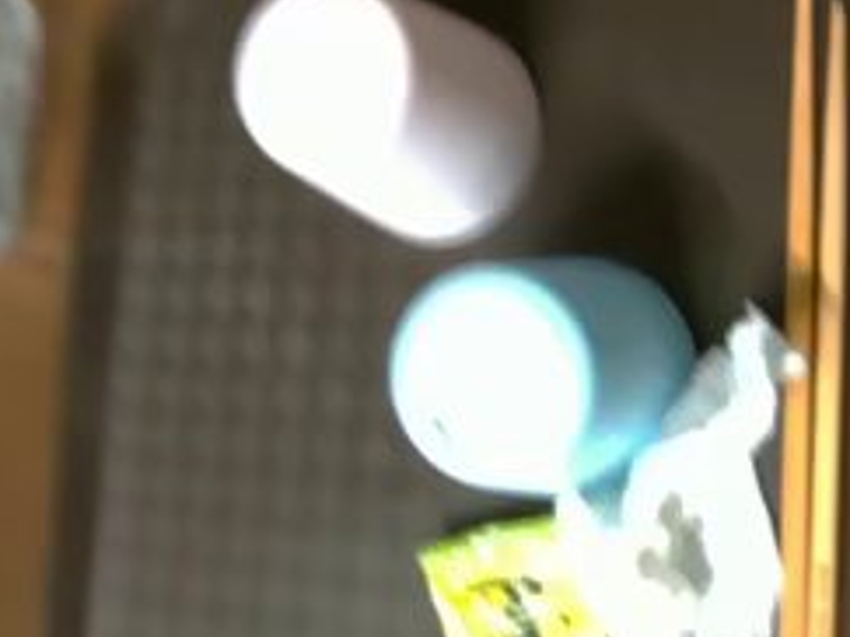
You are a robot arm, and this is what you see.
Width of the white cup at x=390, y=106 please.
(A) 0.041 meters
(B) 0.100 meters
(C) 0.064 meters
C
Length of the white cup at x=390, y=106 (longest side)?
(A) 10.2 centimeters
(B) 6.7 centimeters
A
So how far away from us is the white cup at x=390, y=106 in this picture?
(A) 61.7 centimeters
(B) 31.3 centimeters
B
